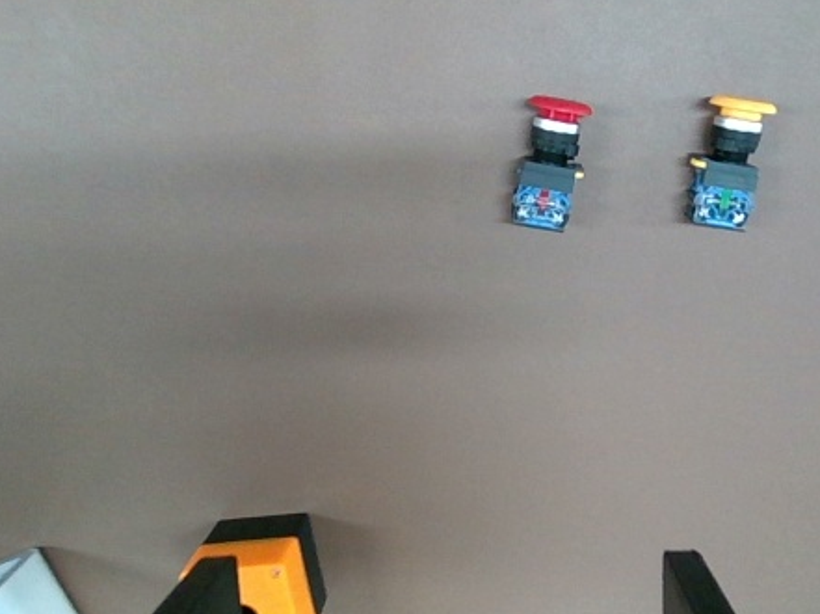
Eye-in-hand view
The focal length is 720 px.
Lining up the fingers on the red cap means moving them 1.9 inches to the right and 5.6 inches up.
In camera coordinates, the red cap has a depth of 16.7 inches.
